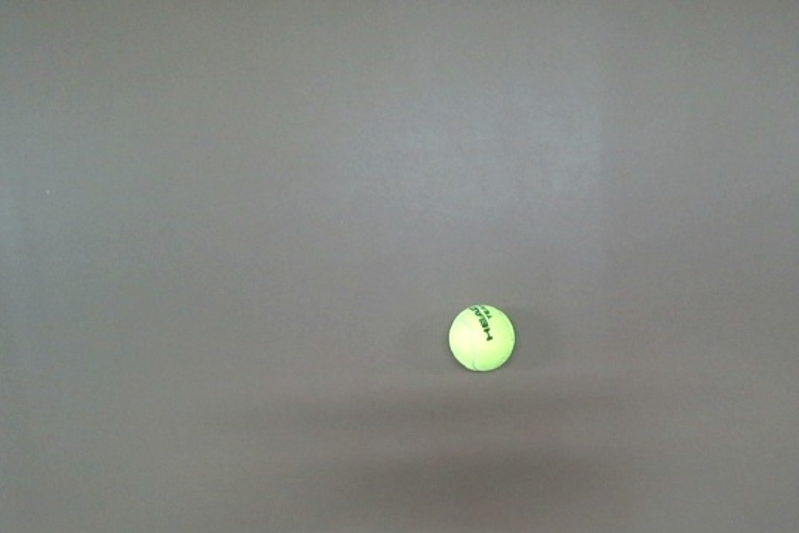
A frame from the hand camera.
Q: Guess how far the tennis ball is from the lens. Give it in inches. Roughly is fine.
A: Approximately 22 in
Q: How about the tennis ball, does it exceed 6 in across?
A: No
